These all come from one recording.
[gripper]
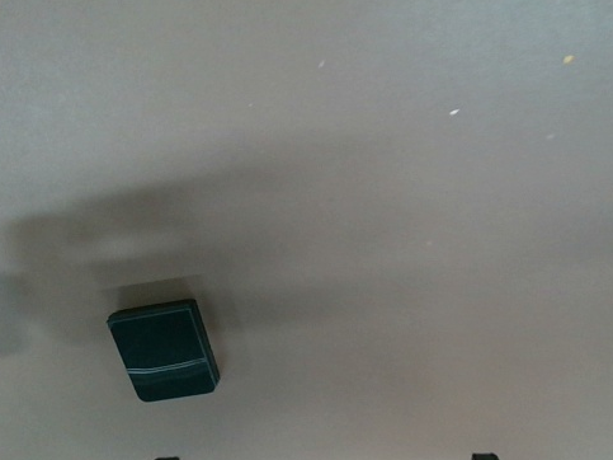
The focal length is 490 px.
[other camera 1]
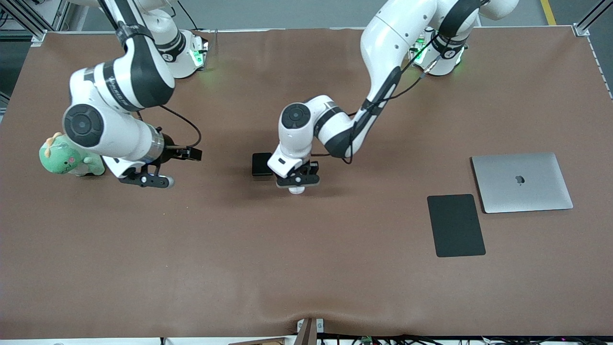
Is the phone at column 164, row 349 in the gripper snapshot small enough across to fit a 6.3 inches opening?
yes
